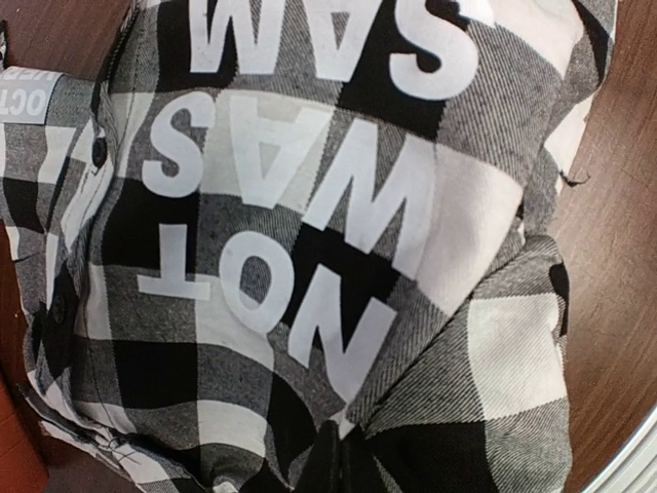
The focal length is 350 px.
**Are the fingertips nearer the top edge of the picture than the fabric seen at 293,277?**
no

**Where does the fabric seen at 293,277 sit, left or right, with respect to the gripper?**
left

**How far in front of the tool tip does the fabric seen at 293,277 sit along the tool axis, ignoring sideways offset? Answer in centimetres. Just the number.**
3.7

